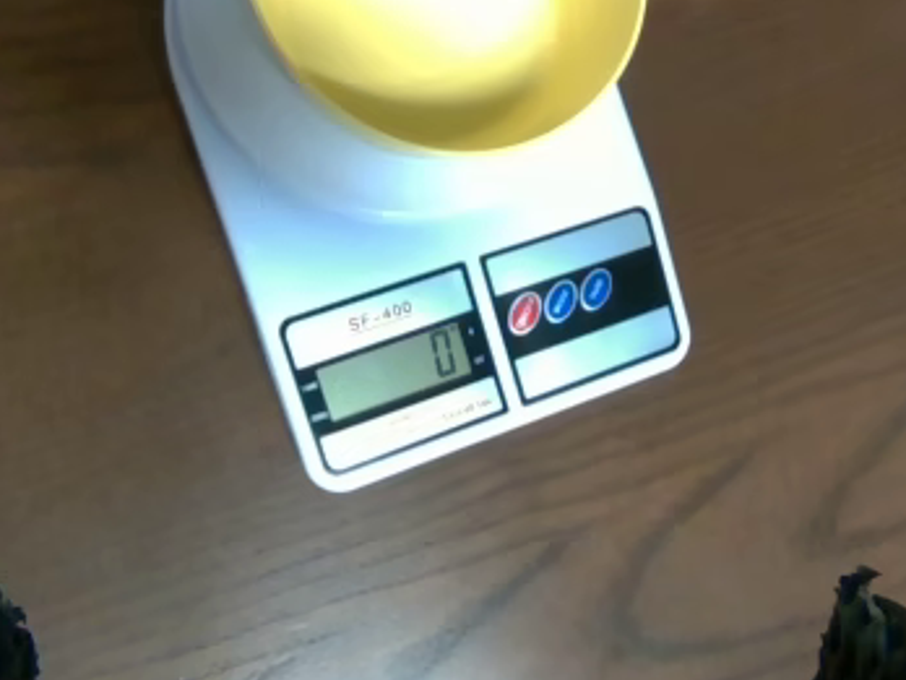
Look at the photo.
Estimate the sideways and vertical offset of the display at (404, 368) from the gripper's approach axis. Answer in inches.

0.3 inches left, 2.5 inches down

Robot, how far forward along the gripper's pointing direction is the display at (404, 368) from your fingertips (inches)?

about 7.3 inches

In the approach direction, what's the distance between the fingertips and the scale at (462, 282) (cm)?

about 20.3 centimetres

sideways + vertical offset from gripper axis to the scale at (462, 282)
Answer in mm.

11 millimetres right, 38 millimetres down

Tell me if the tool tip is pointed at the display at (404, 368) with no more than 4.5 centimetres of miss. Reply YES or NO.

NO

